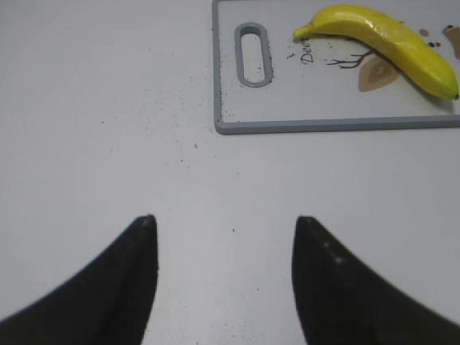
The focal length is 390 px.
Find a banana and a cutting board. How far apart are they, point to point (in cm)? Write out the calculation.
Banana: at (364, 24), depth ≈ 44.9 cm
Cutting board: at (288, 85), depth ≈ 44.2 cm
Offset across the image ≈ 11.2 cm
Depth offset = 44.9 - 44.2 = 0.7 cm
Total distance = sqrt(offset across the image^2 + depth offset^2) = sqrt(11.2^2 + 0.7^2) = 11.2 cm
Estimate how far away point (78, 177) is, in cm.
39.2
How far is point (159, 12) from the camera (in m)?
0.541
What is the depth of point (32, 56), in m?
0.505
